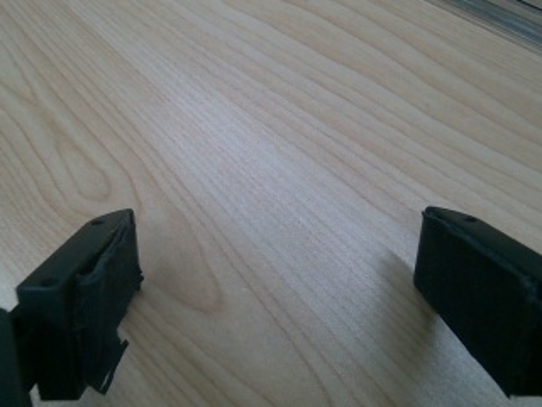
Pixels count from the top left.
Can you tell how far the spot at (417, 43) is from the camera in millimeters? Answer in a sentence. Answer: The depth is 155mm.
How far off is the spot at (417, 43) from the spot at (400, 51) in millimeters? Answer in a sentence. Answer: It comes to 9mm.
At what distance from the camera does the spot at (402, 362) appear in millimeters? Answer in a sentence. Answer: That's 94mm.
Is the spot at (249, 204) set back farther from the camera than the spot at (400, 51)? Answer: No.
